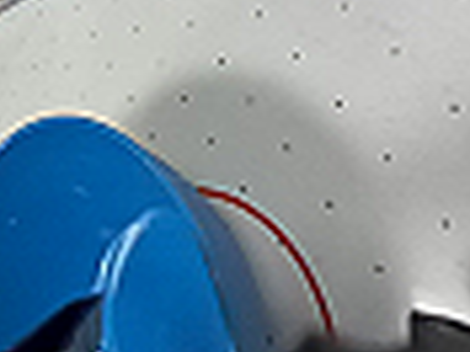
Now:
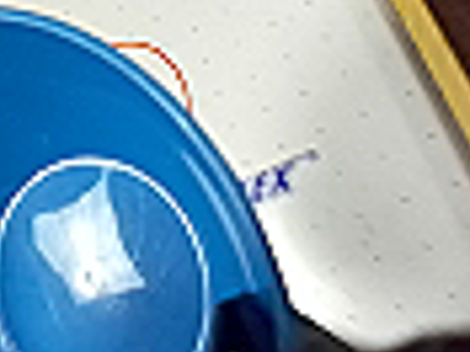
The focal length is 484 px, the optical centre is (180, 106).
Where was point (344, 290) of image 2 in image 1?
out of view
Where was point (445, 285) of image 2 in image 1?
out of view
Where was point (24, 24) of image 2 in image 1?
moved
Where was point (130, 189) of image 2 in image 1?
out of view
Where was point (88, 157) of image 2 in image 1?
out of view
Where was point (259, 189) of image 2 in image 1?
out of view
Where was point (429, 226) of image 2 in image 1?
out of view
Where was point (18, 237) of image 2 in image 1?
out of view
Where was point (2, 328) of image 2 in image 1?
out of view
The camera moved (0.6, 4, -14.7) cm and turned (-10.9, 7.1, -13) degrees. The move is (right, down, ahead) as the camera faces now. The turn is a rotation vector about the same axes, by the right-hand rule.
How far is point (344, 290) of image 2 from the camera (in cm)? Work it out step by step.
Match in image 1: out of view, so can't triangulate
Estimated depth ≈ 26.4 cm
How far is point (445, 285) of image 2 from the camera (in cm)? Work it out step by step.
Match in image 1: out of view, so can't triangulate
Estimated depth ≈ 23.9 cm
